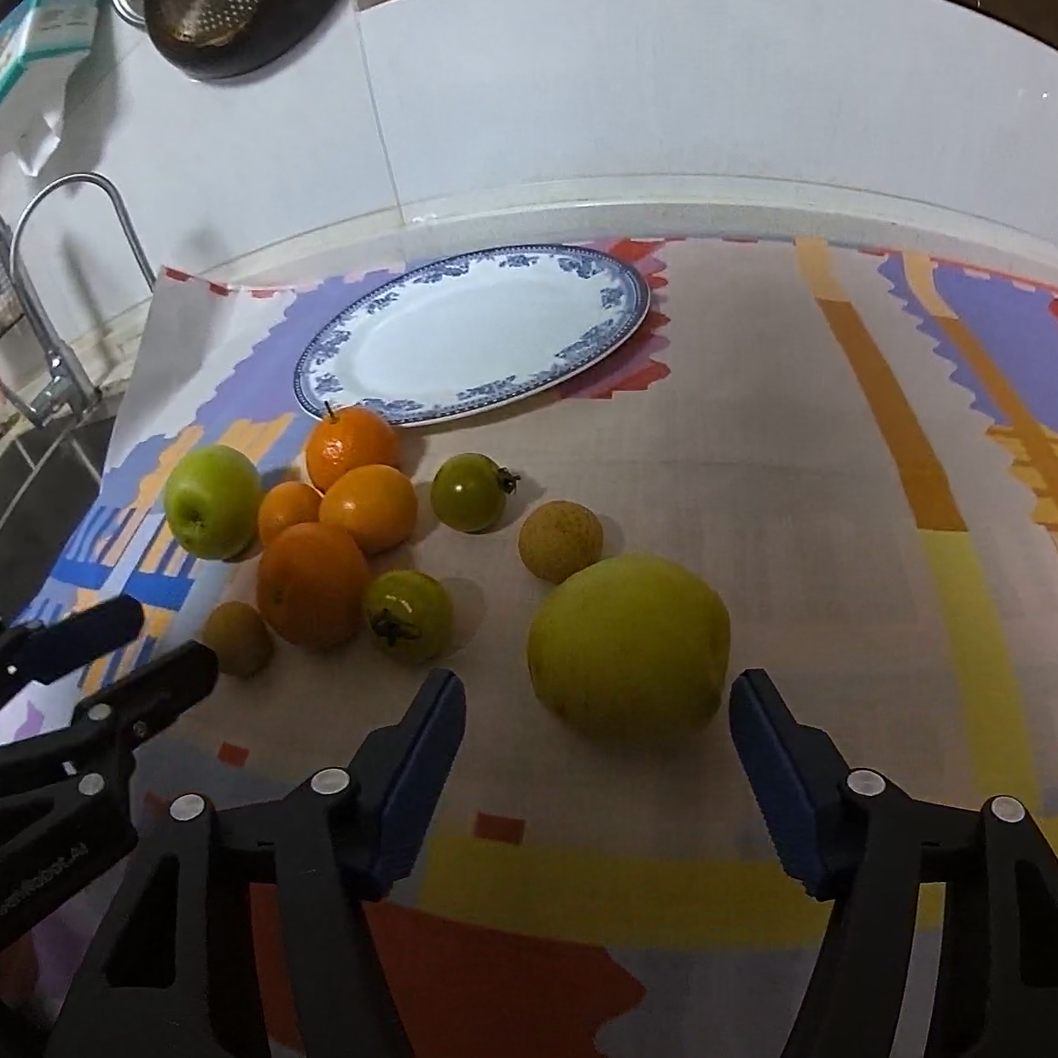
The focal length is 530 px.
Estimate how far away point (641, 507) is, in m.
0.19
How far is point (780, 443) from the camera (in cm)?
20.8
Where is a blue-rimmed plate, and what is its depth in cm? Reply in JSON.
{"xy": [473, 332], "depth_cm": 29.2}
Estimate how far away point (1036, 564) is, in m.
0.15
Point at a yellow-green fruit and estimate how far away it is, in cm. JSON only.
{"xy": [630, 648], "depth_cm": 11.0}
